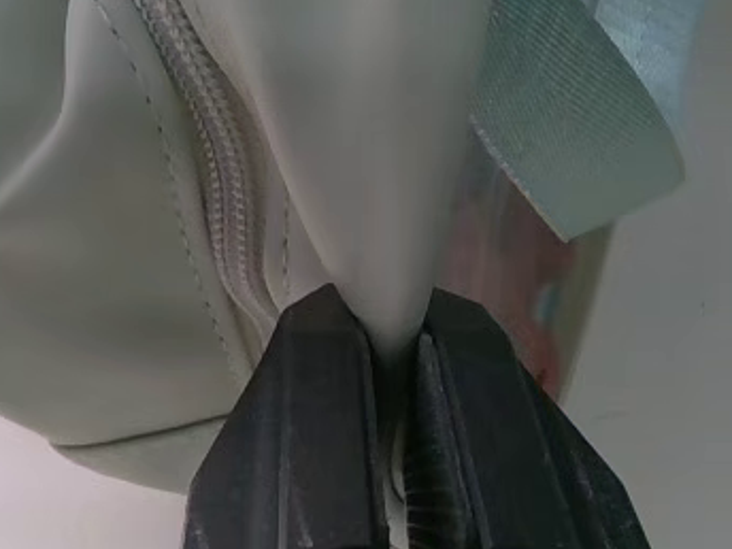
From the camera's viewpoint, the farther of the point at 464,60 and the point at 269,264 is the point at 269,264.
From the viewpoint of this photo, the point at 52,305 is 12cm away.
In camera coordinates, the point at 77,445 has a depth of 13cm.
Of the point at 92,447 and the point at 239,90, the one in front from the camera's view is the point at 239,90.
Going straight from the point at 52,305 to the point at 92,447 covers 3cm.
Straight-line distance, the point at 575,305 to the point at 269,264: 13cm.
The point at 575,305 is at a depth of 22cm.
The actual distance between the point at 464,60 and the point at 239,90 is close to 3cm.
